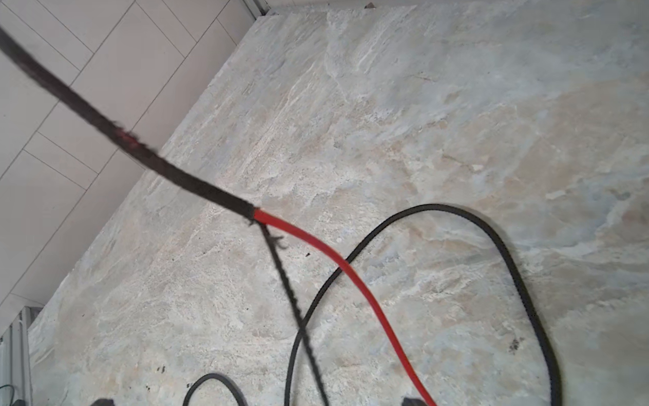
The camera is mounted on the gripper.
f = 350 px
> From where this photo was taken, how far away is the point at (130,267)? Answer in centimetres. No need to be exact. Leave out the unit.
47
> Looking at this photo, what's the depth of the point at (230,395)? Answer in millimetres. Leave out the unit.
297
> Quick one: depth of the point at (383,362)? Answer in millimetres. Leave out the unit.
260
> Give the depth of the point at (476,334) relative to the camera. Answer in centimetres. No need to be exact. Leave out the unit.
25
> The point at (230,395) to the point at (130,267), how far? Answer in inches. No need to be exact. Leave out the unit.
11
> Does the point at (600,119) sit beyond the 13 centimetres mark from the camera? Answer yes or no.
Yes
